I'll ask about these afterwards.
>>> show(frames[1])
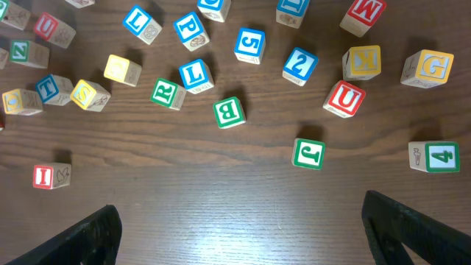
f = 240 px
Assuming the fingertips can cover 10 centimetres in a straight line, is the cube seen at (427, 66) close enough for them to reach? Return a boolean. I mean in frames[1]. false
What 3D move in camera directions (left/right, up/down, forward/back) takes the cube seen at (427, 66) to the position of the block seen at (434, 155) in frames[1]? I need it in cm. right by 0.5, down by 9.1, back by 0.2
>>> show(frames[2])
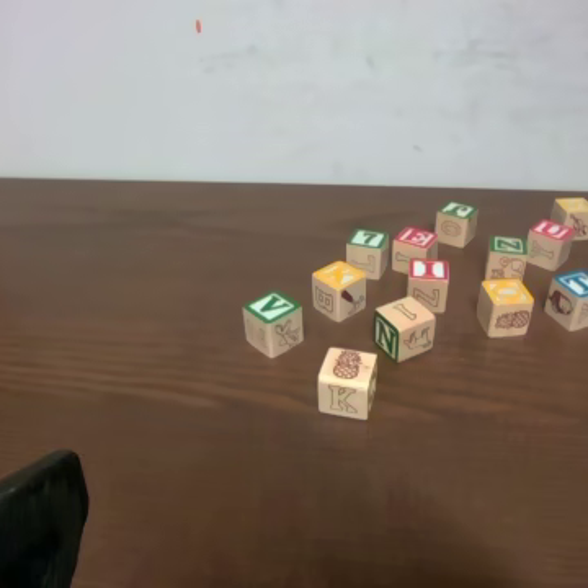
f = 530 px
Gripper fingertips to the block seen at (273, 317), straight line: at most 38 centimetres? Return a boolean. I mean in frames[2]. true
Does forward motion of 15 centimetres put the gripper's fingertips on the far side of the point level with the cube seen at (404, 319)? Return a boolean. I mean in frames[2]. false
